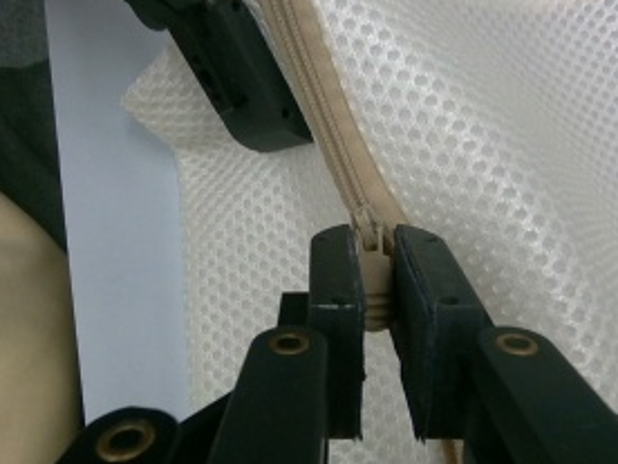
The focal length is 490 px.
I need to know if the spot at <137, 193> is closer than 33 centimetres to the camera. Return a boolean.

True

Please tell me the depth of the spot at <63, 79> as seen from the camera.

About 17.3 centimetres.

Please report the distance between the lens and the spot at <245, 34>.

About 12.6 centimetres.

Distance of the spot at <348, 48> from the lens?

About 11.3 centimetres.

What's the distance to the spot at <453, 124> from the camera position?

About 11.0 centimetres.

